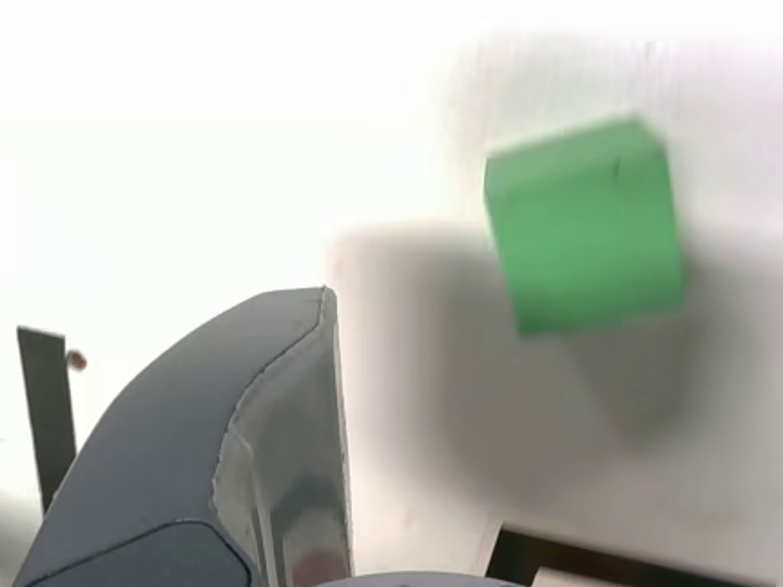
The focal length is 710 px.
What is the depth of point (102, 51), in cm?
20.8
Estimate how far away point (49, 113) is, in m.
0.221
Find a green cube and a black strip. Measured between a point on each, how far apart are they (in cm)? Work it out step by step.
Green cube: pixel (589, 223), depth ≈ 16.3 cm
Black strip: pixel (42, 412), depth ≈ 28.3 cm
Gap in the image plane ≈ 18.3 cm
Depth gap = 28.3 − 16.3 = 12.0 cm
Total distance = √(gap in the image plane² + depth gap²) = √(18.3² + 12.0²) = 21.9 cm
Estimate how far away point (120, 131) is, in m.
0.219
